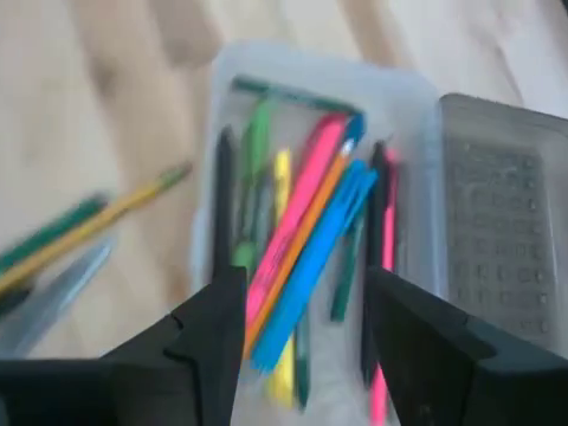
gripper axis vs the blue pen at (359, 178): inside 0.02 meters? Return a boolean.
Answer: False
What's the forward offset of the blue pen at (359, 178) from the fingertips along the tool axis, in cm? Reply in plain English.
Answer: The fingertips would draw level with the blue pen at (359, 178) after a forward move of 12.2 centimeters.
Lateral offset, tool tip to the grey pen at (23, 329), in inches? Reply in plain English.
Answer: The horizontal offset in the image from the tool tip to the grey pen at (23, 329) is 4.9 inches left.
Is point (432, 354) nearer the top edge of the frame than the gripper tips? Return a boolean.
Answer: False.
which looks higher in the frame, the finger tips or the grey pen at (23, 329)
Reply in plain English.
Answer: The finger tips are higher in the frame.
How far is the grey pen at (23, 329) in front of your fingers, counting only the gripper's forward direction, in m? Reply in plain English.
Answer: The gripper's remaining advance to be level with the grey pen at (23, 329) is 0.051 meters.
